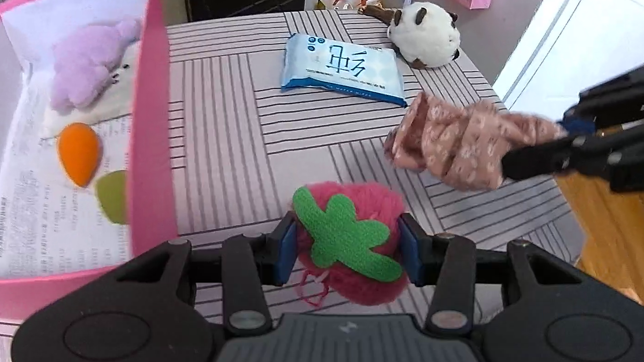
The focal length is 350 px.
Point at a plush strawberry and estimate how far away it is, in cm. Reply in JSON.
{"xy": [362, 224], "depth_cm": 13.8}
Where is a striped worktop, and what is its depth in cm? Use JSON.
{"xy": [232, 141], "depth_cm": 28.0}
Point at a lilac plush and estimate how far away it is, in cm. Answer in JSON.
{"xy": [91, 64], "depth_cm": 23.7}
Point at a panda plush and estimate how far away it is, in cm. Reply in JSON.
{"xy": [424, 34], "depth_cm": 34.2}
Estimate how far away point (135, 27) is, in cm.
28.1
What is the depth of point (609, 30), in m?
0.829
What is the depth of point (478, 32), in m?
0.941
